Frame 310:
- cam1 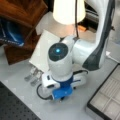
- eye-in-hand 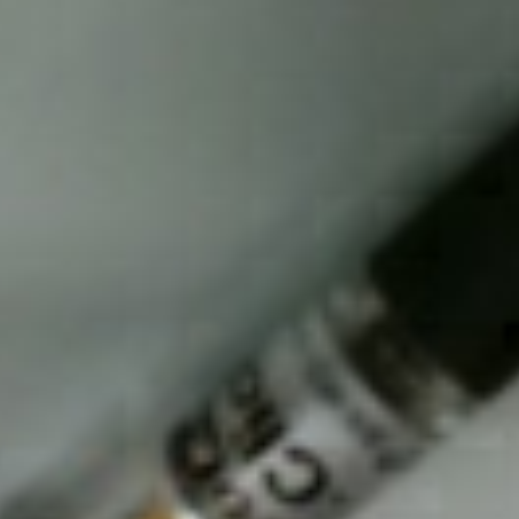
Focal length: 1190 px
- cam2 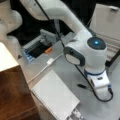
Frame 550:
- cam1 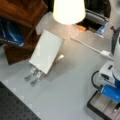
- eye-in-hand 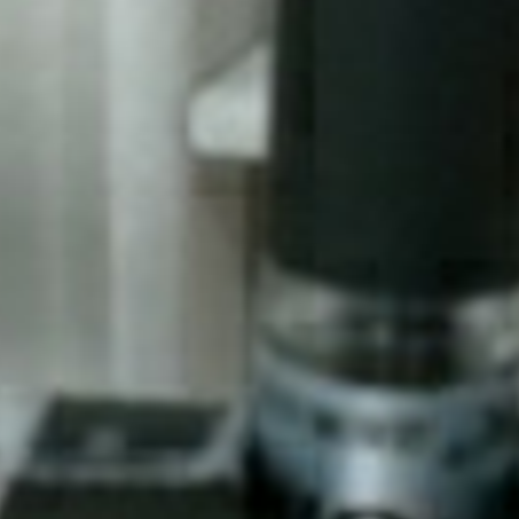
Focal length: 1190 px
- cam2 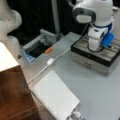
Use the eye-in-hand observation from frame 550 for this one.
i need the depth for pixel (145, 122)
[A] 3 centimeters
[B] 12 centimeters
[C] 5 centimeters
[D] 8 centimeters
[D]
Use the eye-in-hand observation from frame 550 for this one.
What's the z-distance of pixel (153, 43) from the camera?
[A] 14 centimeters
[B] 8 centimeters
[B]
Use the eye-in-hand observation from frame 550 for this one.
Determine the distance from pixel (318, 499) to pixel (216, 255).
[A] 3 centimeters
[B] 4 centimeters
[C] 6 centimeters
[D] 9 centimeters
[A]
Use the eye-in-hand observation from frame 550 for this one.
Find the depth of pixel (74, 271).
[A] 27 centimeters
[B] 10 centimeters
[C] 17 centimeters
[B]
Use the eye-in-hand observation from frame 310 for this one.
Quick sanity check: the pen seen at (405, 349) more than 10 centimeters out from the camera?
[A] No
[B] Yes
[A]
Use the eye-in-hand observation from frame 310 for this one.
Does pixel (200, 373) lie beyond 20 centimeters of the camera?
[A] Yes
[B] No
[B]
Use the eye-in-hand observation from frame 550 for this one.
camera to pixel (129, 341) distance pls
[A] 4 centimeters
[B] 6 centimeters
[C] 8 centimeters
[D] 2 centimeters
[C]
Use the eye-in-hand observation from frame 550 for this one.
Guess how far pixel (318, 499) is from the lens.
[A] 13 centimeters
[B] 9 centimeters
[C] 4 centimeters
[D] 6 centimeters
[D]
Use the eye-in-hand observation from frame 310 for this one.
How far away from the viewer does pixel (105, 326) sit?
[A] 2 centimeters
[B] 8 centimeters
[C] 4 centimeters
[B]
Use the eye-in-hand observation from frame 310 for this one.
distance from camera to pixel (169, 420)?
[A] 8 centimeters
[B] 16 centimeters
[A]
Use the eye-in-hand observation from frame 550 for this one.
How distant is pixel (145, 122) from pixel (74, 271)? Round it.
3 centimeters.
